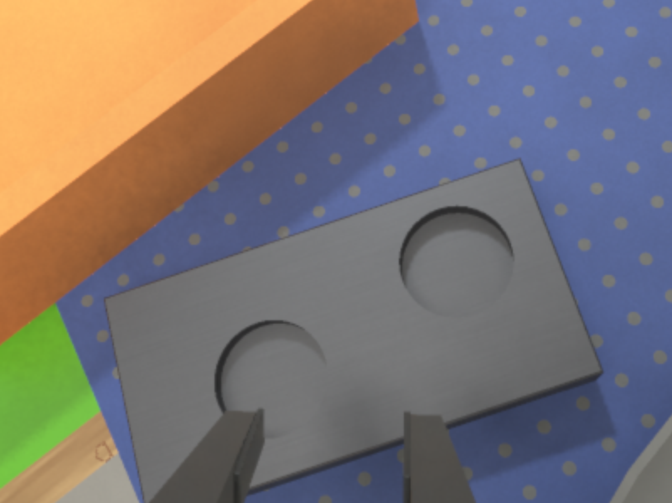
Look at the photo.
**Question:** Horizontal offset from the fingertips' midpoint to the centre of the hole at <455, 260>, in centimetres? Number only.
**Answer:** 4

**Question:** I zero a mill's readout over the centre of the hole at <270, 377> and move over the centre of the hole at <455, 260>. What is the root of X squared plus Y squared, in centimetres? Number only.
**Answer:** 5

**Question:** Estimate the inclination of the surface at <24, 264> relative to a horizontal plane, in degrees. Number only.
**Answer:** 90

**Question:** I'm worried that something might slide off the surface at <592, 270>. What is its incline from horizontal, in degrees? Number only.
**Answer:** 0

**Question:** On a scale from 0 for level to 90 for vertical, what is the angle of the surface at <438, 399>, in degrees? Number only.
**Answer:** 0

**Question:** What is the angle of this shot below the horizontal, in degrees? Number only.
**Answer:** 72

